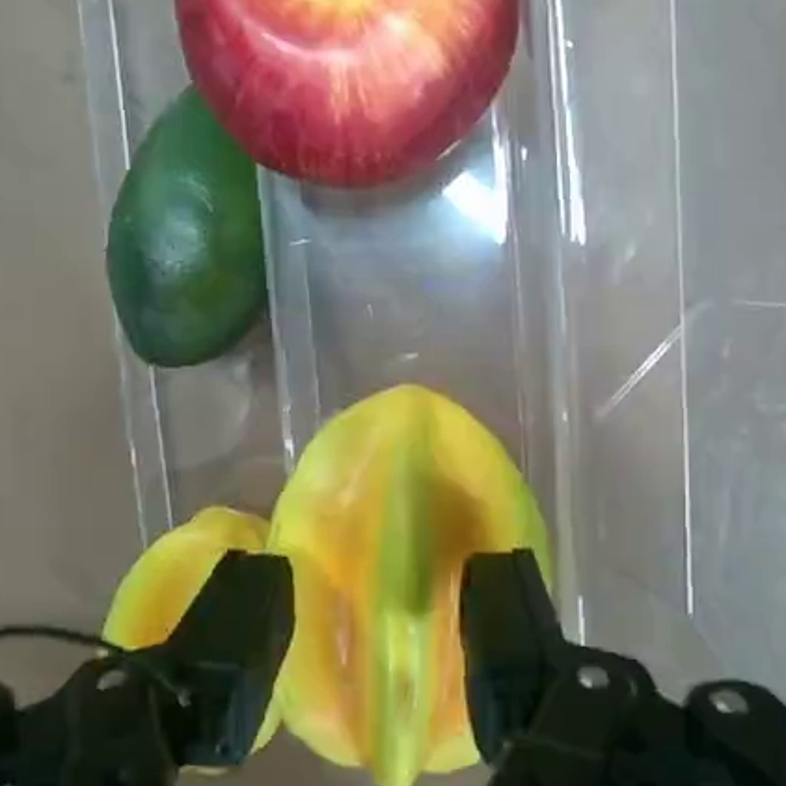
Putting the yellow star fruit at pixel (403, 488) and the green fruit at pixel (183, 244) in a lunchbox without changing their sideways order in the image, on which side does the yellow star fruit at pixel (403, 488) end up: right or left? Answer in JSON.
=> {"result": "right"}
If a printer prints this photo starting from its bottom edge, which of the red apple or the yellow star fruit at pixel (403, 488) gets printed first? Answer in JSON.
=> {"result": "the yellow star fruit"}
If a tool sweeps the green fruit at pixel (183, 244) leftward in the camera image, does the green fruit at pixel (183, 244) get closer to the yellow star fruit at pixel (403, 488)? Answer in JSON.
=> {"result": "no"}
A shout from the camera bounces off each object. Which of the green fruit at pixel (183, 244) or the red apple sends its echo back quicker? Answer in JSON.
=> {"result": "the red apple"}
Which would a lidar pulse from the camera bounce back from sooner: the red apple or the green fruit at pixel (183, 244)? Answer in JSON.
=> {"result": "the red apple"}
